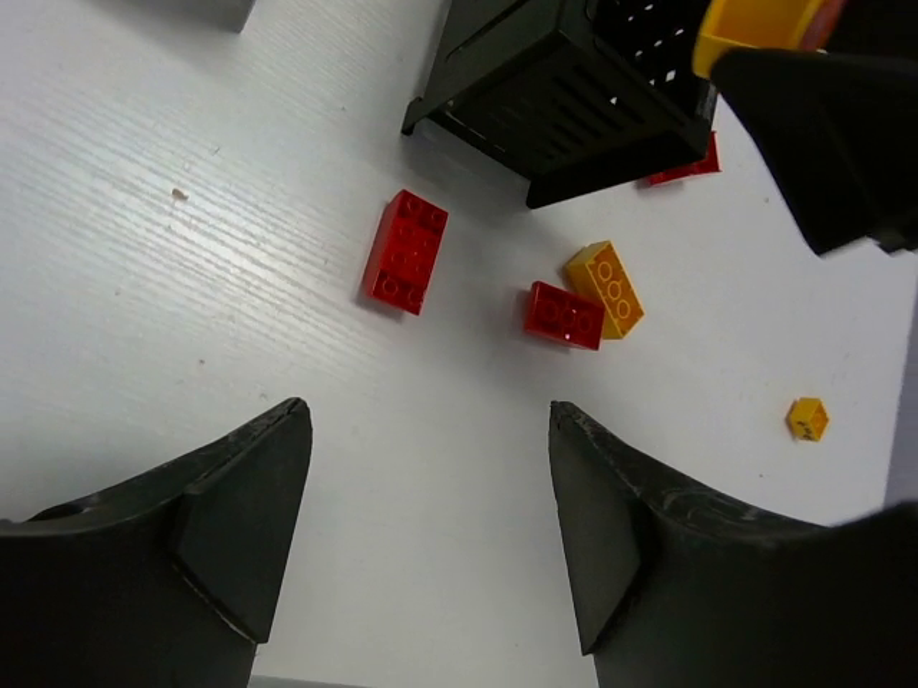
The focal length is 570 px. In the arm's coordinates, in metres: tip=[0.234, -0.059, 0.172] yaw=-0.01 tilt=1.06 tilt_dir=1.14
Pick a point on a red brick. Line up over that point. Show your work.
Red brick: at (406, 252)
Going straight down, the gripper lands at: (253, 392)
Error right in the image ≈ 0.075 m
Error up in the image ≈ 0.076 m
Image right, in the arm's axes = (cos(yaw), sin(yaw)) = (cos(-0.01), sin(-0.01)) = (1.000, -0.010)
Image up, in the arm's axes = (-sin(yaw), cos(yaw)) = (0.010, 1.000)
Move = error right × image right + error up × image up = 0.075 × (1.000, -0.010) + 0.076 × (0.010, 1.000) = (0.076, 0.075) m
Target = tip + move = (0.234, -0.059) + (0.076, 0.075) = (0.310, 0.016) m
Length of the move = √(0.076² + 0.075²) = 0.107 m
Lined up before the move (within 0.02 m)? 0.107 ≥ 0.02, so no
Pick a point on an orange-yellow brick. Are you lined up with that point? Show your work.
Orange-yellow brick: at (604, 288)
Going straight down, the gripper lands at: (253, 392)
Error right in the image ≈ 0.234 m
Error up in the image ≈ 0.068 m
Image right, in the arm's axes = (cos(yaw), sin(yaw)) = (cos(-0.01), sin(-0.01)) = (1.000, -0.010)
Image up, in the arm's axes = (-sin(yaw), cos(yaw)) = (0.010, 1.000)
Move = error right × image right + error up × image up = 0.234 × (1.000, -0.010) + 0.068 × (0.010, 1.000) = (0.235, 0.066) m
Target = tip + move = (0.234, -0.059) + (0.235, 0.066) = (0.469, 0.007) m
Length of the move = √(0.235² + 0.066²) = 0.244 m
Lined up (within 0.02 m)? 0.244 ≥ 0.02, so no
